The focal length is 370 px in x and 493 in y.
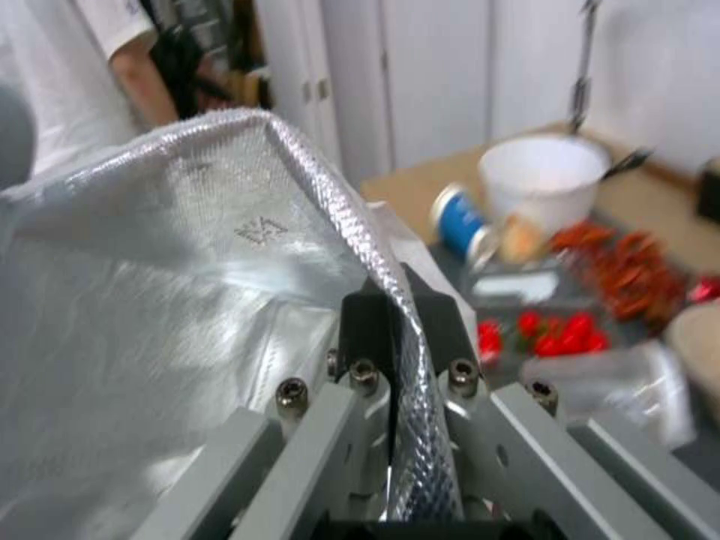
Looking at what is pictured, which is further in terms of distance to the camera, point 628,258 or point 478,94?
point 478,94

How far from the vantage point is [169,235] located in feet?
0.567

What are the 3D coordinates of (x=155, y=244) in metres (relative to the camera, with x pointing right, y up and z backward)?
(-0.101, 0.010, -0.177)

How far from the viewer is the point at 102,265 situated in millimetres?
180

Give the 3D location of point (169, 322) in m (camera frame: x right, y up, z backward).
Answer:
(-0.102, -0.021, -0.192)

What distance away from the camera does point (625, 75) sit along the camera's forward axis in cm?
87.9

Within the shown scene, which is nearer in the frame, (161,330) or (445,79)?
(161,330)

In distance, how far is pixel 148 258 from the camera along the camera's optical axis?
0.596 ft

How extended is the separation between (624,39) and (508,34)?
1.535 ft

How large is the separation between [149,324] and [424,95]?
4.020 ft

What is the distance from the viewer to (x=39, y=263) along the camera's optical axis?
0.171m

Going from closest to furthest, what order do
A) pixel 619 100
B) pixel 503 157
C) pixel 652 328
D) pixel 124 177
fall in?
pixel 124 177 → pixel 652 328 → pixel 503 157 → pixel 619 100

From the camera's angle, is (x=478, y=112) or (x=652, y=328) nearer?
(x=652, y=328)

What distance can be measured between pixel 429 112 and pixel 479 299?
881mm

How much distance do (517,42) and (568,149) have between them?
0.693 meters

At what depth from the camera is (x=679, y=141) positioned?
2.541 feet

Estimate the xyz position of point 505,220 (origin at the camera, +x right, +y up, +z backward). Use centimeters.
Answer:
(24.8, 6.5, -61.9)

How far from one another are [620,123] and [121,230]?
110.9 centimetres

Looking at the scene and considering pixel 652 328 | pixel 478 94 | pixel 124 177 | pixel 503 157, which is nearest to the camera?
pixel 124 177

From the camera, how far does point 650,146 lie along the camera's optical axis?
2.776 ft

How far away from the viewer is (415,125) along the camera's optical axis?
1.324 metres

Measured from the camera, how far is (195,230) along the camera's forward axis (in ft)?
0.556

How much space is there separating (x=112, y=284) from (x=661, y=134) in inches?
41.53
